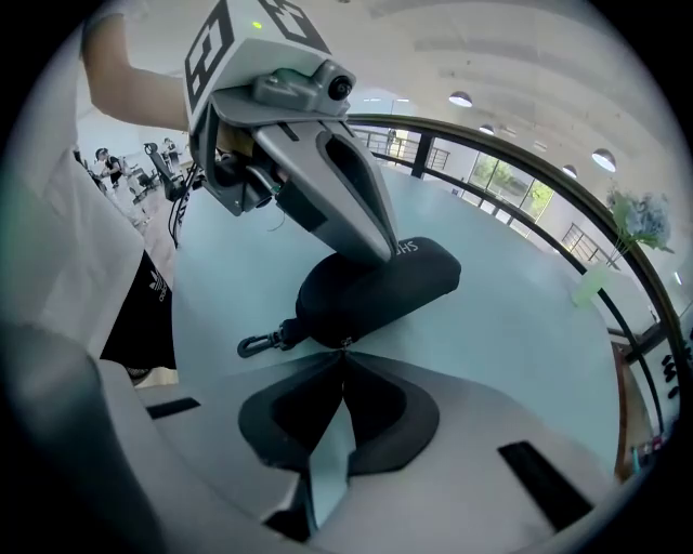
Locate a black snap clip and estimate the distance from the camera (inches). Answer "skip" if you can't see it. column 258, row 345, 4.6 in
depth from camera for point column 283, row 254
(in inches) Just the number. 7.6
